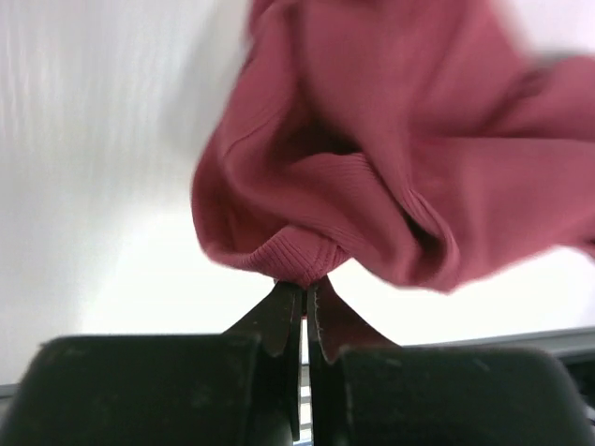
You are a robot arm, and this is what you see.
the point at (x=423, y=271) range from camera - 17.0 centimetres
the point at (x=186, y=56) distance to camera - 15.9 centimetres
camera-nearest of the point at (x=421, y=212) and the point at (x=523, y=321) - the point at (x=421, y=212)
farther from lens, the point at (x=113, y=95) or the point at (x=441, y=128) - the point at (x=441, y=128)
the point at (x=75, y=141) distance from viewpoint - 15.7 centimetres
